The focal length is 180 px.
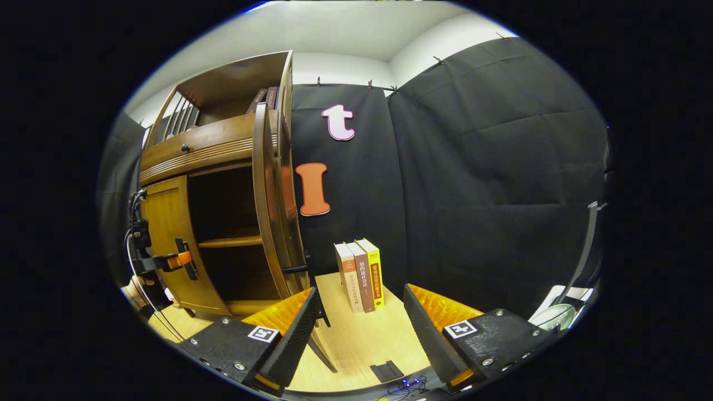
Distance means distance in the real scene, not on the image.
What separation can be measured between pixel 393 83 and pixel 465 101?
1.785 metres

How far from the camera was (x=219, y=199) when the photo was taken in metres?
0.686

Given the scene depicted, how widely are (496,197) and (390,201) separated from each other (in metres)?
0.687

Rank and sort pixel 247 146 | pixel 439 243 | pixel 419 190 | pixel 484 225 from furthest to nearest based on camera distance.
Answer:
pixel 419 190
pixel 439 243
pixel 484 225
pixel 247 146

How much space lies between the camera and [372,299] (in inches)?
22.33

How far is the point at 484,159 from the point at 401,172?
66.6 cm

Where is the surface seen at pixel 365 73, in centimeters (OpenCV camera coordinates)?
(9.8, -190.0, 169.1)

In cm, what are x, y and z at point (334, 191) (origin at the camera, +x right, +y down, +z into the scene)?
(-13.7, -8.7, 105.4)

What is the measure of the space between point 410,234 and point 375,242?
26.4 centimetres

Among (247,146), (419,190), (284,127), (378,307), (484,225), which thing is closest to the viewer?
(247,146)

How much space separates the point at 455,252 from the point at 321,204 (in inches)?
32.47

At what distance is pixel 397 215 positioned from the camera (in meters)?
1.198

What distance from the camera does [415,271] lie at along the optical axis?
1.149 metres

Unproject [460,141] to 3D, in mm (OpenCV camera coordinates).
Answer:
(532, -373, 756)

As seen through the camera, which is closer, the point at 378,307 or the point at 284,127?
the point at 284,127

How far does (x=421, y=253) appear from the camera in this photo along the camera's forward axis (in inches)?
43.09

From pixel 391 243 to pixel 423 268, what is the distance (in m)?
0.301

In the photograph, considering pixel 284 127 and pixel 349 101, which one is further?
pixel 349 101

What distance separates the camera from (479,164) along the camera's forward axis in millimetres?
677

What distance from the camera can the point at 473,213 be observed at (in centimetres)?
73.5

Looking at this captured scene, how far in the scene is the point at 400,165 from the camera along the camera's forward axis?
1244 mm

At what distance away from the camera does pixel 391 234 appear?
1181 mm

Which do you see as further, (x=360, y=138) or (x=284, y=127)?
(x=360, y=138)
